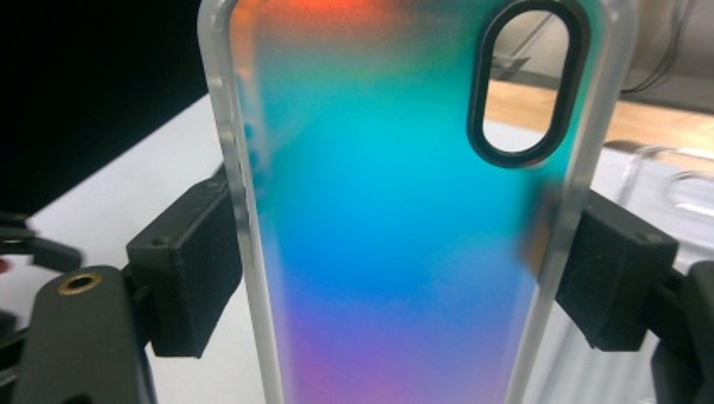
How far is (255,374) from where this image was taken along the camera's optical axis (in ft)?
0.87

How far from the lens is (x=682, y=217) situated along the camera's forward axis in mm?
290

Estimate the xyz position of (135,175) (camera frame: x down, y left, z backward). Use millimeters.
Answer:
(-34, 290, -478)

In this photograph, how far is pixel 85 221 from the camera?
1.432 feet

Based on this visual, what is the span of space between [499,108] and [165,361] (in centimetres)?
42.1

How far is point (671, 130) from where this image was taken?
0.39 meters

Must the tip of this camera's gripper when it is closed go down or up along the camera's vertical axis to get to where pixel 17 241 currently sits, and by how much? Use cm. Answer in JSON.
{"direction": "down", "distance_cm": 2.4}

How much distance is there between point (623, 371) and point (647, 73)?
185.4 cm

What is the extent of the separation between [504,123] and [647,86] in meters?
1.56

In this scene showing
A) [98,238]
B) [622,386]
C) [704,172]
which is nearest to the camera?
[622,386]

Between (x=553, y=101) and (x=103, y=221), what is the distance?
1.771 ft

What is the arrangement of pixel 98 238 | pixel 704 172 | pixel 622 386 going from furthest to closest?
pixel 98 238 → pixel 704 172 → pixel 622 386

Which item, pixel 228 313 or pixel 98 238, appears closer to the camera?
pixel 228 313

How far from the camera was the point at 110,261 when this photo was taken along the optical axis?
1.243ft

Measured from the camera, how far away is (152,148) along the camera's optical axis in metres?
0.51

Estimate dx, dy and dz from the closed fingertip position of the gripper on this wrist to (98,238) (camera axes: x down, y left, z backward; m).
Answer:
(0.035, 0.300, -0.298)

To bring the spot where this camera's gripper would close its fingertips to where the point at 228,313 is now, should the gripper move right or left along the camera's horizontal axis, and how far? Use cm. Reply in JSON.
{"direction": "left", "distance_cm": 11.6}

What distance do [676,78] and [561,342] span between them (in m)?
1.83

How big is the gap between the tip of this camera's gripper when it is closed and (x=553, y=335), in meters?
0.19

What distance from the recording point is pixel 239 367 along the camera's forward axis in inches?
10.65

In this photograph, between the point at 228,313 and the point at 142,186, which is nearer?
the point at 228,313

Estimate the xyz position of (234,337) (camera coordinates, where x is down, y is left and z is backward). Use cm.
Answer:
(10.8, 9.6, -28.8)

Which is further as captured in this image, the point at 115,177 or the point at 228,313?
the point at 115,177

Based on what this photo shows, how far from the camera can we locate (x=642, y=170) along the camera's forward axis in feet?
1.05

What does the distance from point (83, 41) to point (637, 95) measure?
1873 millimetres

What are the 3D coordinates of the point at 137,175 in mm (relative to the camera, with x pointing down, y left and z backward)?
(-34, 287, -476)

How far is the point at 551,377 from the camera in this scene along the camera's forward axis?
0.22 meters
